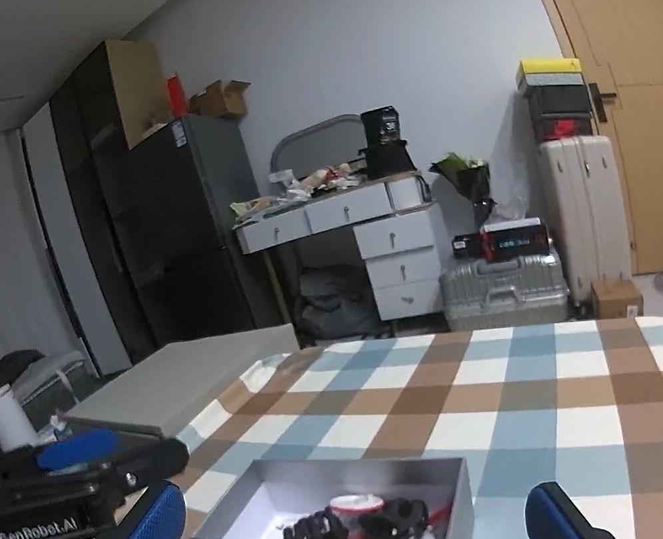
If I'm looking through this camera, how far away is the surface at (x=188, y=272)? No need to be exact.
2.24 metres
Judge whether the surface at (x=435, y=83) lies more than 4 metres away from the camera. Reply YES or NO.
NO
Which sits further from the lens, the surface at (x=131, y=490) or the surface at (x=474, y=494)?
the surface at (x=474, y=494)
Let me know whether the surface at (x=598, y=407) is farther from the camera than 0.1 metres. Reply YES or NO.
YES
